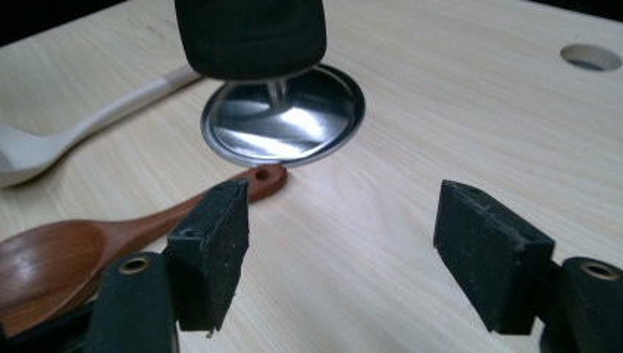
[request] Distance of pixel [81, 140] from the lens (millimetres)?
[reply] It's roughly 288 millimetres from the lens.
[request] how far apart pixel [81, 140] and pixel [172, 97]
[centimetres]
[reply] It comes to 8.9 centimetres.
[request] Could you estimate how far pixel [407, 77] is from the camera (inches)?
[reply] Estimated at 12.0 inches.
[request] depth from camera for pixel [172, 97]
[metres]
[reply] It's about 0.317 metres away.
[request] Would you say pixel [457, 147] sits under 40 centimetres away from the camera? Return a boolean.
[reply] True
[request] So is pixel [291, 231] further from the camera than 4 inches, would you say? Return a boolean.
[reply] True
